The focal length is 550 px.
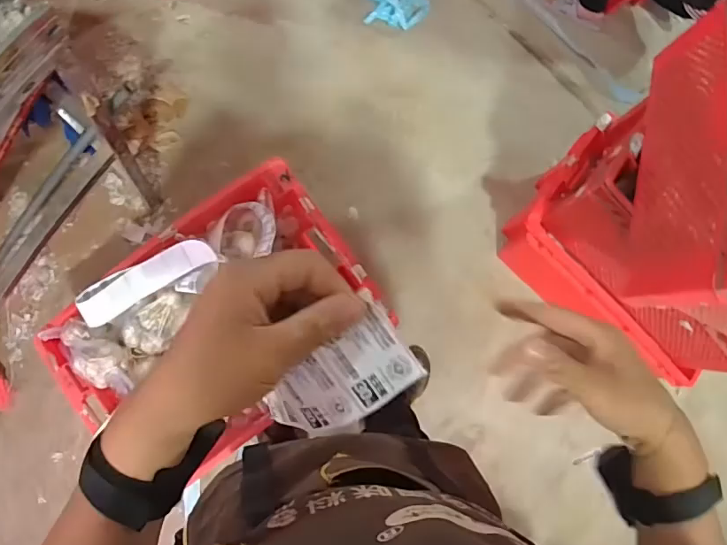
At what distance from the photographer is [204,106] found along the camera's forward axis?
4.642 feet

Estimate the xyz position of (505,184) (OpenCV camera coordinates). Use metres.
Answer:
(0.421, -0.268, 1.577)

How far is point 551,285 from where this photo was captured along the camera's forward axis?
4.213ft

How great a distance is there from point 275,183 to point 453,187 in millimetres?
625

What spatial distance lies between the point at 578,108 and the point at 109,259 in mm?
1502

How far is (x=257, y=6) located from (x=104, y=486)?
150.8 centimetres

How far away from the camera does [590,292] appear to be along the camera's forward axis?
1.21 meters

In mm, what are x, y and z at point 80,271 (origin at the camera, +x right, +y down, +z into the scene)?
(-736, -18, 1282)

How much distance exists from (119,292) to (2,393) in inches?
23.37

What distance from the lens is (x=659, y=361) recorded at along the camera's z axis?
121.5cm

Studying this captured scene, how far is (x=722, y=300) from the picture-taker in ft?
1.90

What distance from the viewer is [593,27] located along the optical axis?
172.6 centimetres

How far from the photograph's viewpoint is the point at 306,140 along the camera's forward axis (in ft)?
4.95

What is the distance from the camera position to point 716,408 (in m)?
1.62

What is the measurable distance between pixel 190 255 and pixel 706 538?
95.1cm

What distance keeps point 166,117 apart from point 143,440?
4.275 feet

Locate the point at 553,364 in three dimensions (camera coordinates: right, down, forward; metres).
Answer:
(0.125, 0.059, 0.341)

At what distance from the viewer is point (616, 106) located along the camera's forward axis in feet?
5.66
